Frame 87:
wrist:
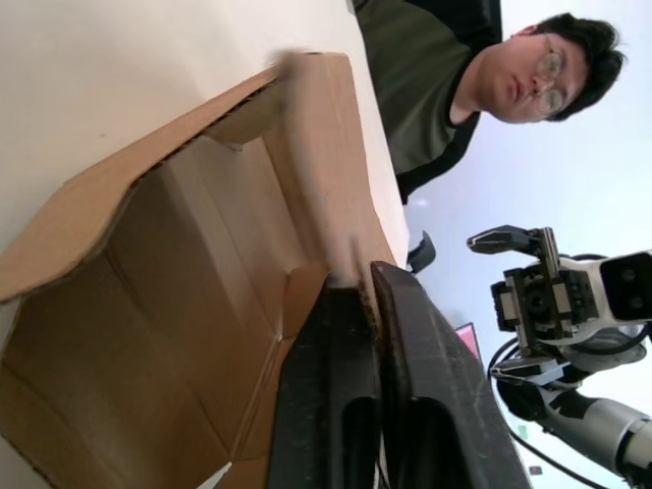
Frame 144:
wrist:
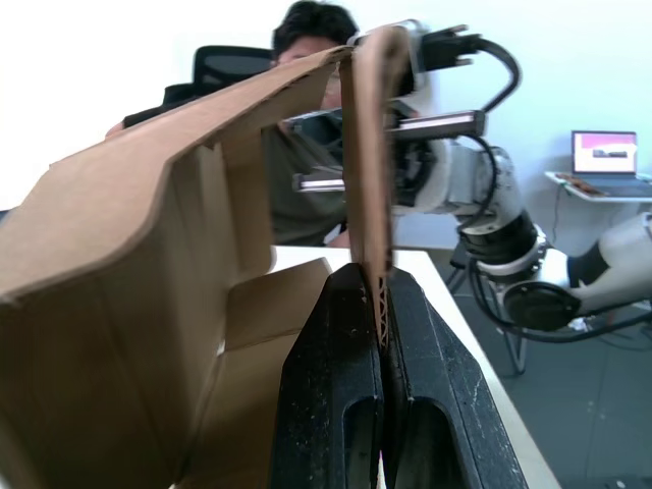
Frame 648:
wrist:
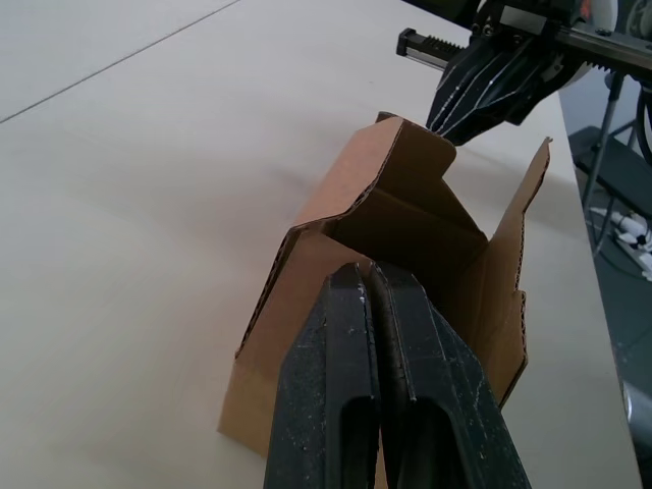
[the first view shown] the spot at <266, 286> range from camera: 6.6 in
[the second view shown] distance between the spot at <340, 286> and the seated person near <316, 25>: 35.0 in
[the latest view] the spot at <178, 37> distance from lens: 14.4 in
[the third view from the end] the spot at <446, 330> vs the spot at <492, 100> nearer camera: The spot at <446, 330>
